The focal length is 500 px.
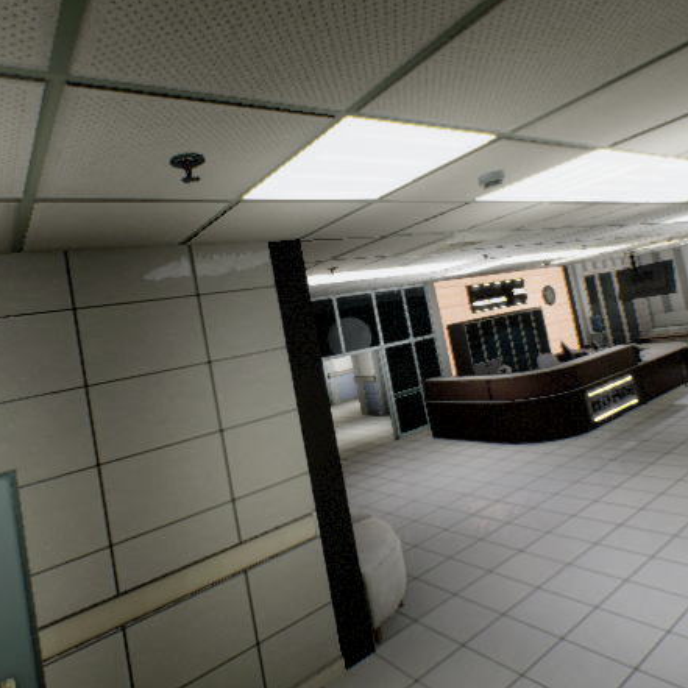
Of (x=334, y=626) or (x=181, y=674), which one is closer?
(x=181, y=674)

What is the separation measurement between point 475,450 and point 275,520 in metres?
6.23

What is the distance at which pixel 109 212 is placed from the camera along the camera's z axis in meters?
2.43

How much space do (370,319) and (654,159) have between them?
7.62 m

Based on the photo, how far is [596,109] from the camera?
235 centimetres

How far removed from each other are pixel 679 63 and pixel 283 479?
10.9 ft

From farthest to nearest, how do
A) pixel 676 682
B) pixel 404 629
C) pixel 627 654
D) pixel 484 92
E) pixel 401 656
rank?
1. pixel 404 629
2. pixel 401 656
3. pixel 627 654
4. pixel 676 682
5. pixel 484 92

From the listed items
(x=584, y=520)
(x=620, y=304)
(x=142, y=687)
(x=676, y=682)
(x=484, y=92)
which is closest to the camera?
(x=484, y=92)

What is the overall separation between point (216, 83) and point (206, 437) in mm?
2550

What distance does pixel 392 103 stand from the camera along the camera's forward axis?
183cm

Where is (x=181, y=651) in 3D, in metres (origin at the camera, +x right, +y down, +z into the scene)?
(-1.04, 1.92, 3.27)

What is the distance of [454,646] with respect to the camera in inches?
159

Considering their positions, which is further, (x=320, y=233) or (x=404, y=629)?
(x=404, y=629)

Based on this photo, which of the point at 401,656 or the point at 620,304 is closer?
the point at 401,656

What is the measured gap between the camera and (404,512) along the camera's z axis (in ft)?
22.5

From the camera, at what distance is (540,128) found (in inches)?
96.7

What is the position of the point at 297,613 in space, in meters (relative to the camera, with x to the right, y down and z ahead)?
(-0.35, 1.93, 3.78)

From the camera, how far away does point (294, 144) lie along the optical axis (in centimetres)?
203

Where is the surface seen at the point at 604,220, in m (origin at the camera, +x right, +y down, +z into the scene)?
(3.36, -1.63, 6.59)

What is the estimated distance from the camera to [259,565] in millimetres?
3634

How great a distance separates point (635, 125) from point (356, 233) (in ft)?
6.96

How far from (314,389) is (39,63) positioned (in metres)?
3.07

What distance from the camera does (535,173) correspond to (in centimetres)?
336
